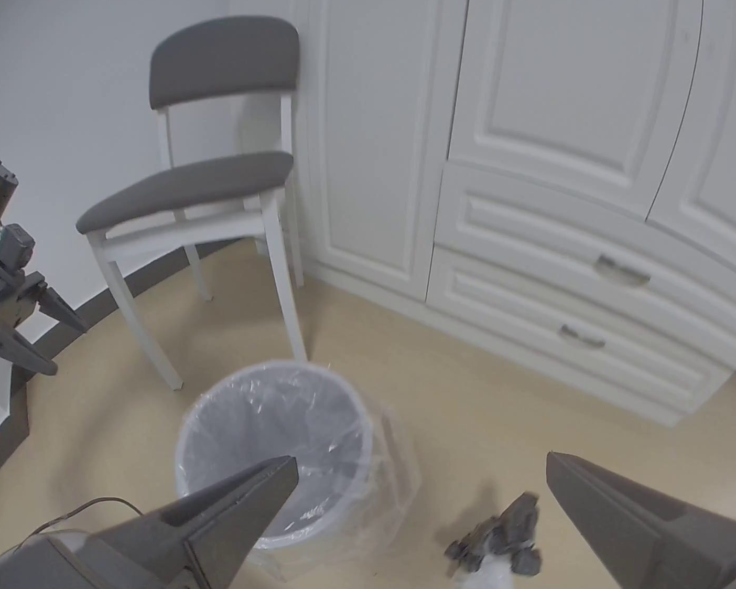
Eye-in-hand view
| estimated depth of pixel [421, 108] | 19.4 inches |
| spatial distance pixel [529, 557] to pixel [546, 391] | 17.9 inches |
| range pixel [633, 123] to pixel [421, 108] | 15.5 inches |
